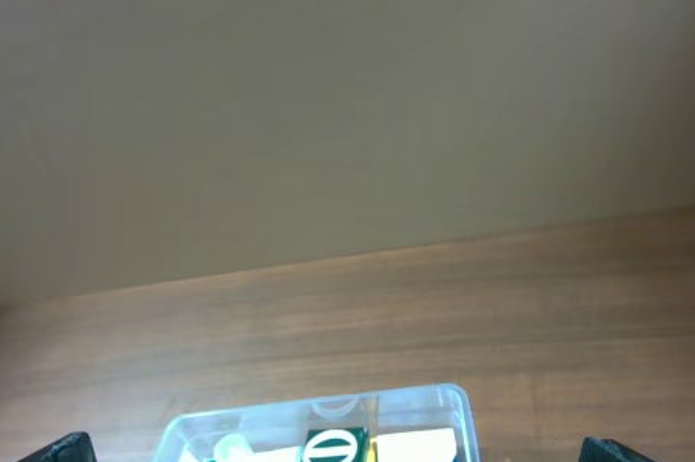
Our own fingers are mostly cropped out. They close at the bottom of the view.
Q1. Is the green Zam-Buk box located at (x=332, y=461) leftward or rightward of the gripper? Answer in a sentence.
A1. The green Zam-Buk box located at (x=332, y=461) is positioned to the gripper's left.

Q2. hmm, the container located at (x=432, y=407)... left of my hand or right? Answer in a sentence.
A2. The side of the gripper that the container located at (x=432, y=407) is on is the right.

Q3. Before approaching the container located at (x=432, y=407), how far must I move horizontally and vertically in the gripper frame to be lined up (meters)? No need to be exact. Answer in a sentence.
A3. In the gripper's frame, pointing the fingers straight at the container located at (x=432, y=407) calls for a shift of 0.08 meters right and 0.26 meters down.

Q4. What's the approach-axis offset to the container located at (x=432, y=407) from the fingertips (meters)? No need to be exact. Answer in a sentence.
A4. In the gripper's forward direction, the gap from the tips to the container located at (x=432, y=407) measures 0.33 meters.

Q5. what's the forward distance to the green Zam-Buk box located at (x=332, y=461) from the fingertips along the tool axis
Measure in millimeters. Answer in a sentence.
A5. To be level with the green Zam-Buk box located at (x=332, y=461), the gripper must still advance 297 millimeters.

